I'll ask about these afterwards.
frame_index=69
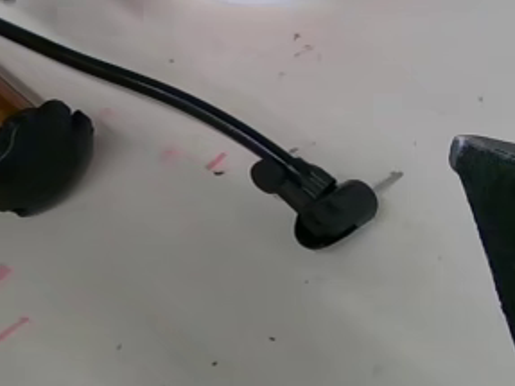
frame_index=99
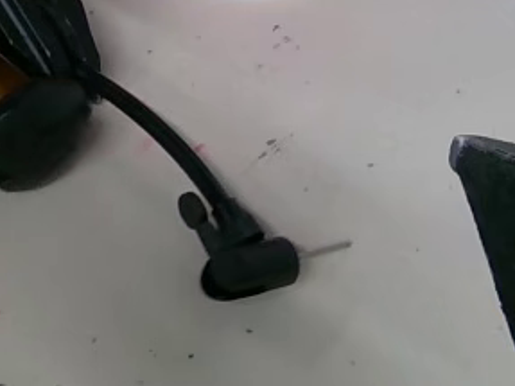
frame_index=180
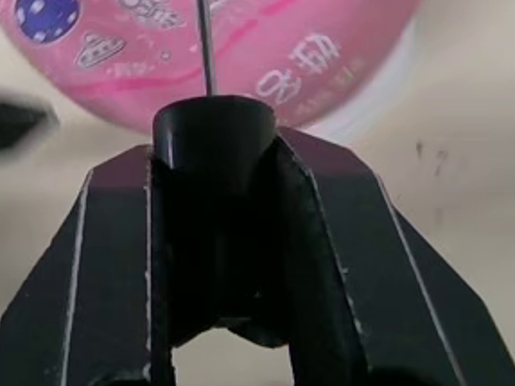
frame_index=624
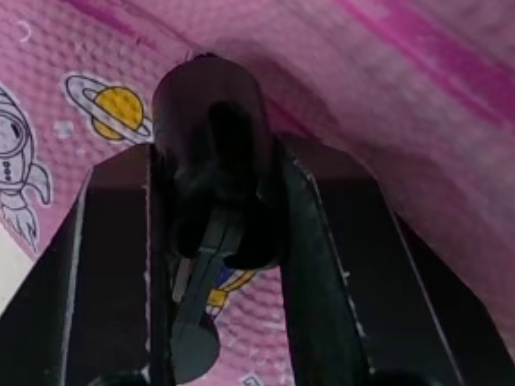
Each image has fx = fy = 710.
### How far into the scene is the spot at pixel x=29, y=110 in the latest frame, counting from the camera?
11.4 cm

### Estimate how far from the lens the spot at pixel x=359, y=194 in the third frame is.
7.5 cm

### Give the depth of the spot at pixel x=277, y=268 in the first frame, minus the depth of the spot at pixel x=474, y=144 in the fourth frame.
18.3 cm

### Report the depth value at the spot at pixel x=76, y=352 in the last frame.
6.1 cm

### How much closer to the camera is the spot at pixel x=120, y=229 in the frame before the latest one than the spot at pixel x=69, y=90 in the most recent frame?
3.8 cm

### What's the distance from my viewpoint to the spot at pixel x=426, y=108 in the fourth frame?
7.3 cm

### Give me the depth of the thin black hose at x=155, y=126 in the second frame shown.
26.8 cm

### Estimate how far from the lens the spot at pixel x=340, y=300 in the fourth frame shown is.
6.8 cm

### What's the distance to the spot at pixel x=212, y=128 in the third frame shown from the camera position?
8.3 cm

